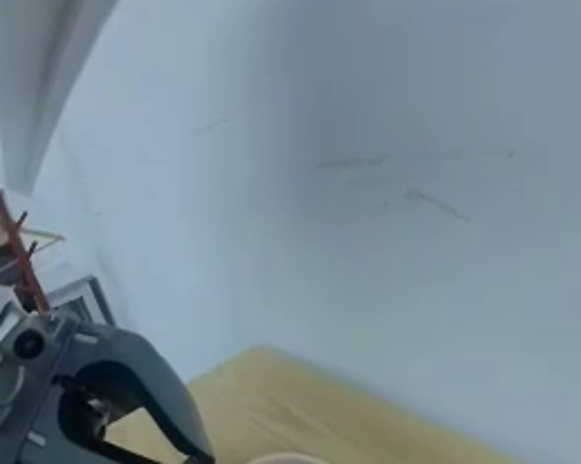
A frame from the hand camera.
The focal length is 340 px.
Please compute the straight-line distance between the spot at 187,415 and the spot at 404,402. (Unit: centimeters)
26.0 centimeters
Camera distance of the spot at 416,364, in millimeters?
303 millimeters
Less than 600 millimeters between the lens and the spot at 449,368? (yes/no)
yes
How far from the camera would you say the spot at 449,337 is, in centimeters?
27.4 centimeters
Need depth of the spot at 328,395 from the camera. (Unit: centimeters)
34.6 centimeters
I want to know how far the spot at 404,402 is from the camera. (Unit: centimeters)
31.9 centimeters
